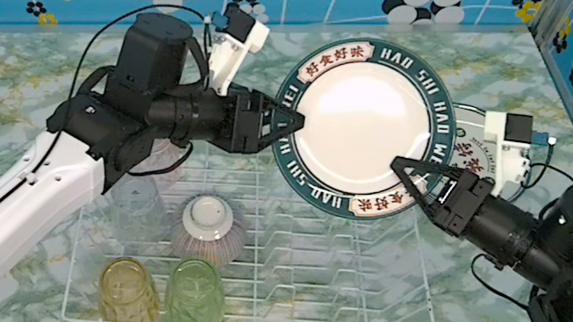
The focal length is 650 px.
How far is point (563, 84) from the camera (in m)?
1.199
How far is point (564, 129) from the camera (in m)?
1.081
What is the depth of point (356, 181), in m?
0.725
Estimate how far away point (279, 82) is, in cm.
71.3
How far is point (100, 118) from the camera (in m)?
0.583
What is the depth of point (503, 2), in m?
1.207
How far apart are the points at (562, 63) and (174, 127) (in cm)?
90.0
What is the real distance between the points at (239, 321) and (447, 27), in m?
0.721
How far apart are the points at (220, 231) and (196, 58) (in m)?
0.359
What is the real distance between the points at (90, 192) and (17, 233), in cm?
8.1
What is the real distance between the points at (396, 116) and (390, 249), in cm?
30.7
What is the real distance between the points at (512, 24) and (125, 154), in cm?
97.3
